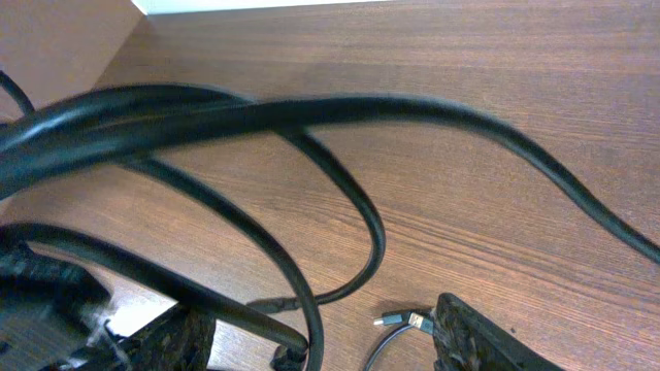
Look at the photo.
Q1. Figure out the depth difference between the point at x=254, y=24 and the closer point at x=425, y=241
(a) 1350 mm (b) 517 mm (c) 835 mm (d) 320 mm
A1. d

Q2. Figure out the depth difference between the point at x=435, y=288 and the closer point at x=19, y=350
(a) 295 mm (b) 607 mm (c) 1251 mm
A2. a

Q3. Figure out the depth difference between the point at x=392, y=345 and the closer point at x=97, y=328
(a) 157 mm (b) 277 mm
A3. b

